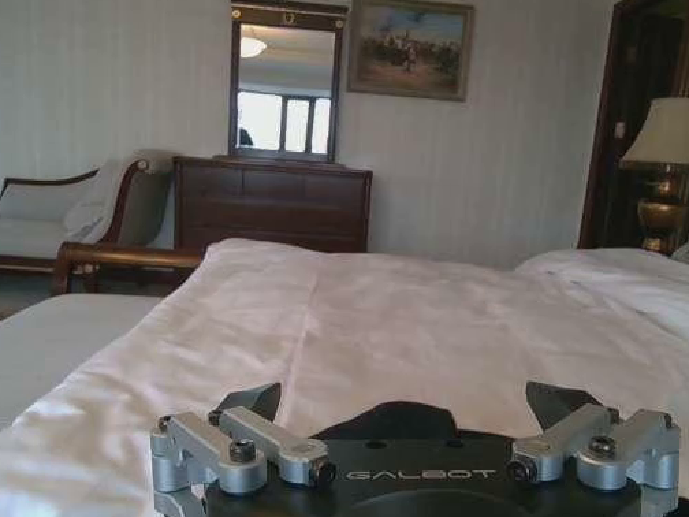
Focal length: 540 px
Q: Find the real distance, not the image one, between the point at (x=414, y=28) and the point at (x=267, y=282).
A: 9.3 ft
Q: What's the distance to the point at (x=596, y=21) from the camera position?
A: 11.6 ft
Q: Ranking the point at (x=28, y=281) and the point at (x=267, y=282) by distance from the camera, which comes out farther?
A: the point at (x=28, y=281)
